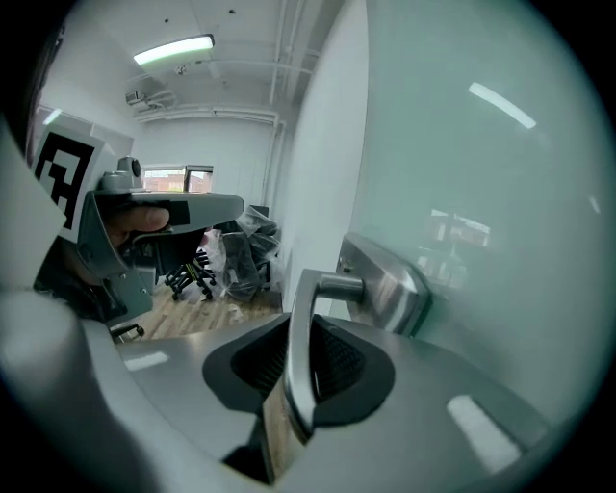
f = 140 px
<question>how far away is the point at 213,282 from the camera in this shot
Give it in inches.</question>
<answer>roughly 64 inches</answer>
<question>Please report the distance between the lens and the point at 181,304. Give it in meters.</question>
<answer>roughly 1.21 meters</answer>
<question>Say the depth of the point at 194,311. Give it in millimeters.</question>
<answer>roughly 1192 millimeters</answer>
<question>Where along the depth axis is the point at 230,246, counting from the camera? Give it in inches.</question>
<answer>roughly 51 inches</answer>
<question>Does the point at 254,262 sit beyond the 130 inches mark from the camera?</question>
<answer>no</answer>
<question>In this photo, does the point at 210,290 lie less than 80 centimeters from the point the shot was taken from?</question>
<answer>no</answer>
